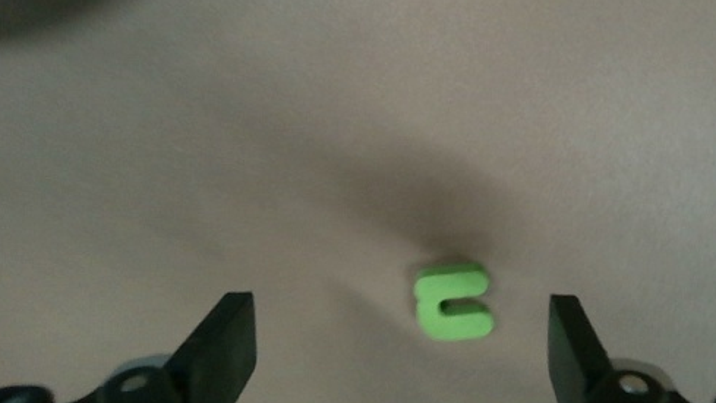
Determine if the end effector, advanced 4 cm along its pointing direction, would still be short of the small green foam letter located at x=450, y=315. no
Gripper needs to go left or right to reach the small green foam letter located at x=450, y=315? right
